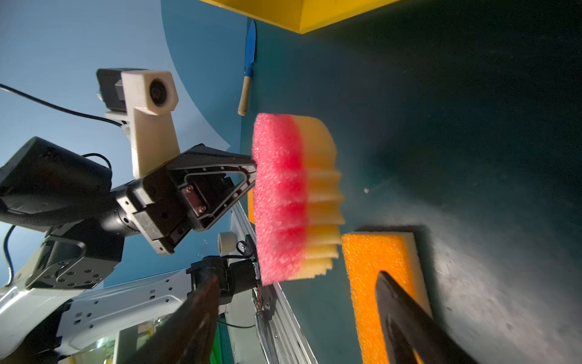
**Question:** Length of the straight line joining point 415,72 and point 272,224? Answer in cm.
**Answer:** 15.8 centimeters

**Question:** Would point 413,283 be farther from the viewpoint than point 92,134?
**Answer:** no

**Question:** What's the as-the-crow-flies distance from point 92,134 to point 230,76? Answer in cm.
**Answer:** 38.7 centimeters

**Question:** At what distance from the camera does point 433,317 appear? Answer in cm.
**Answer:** 15.8 centimeters

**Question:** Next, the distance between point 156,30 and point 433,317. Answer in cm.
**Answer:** 71.9 centimeters

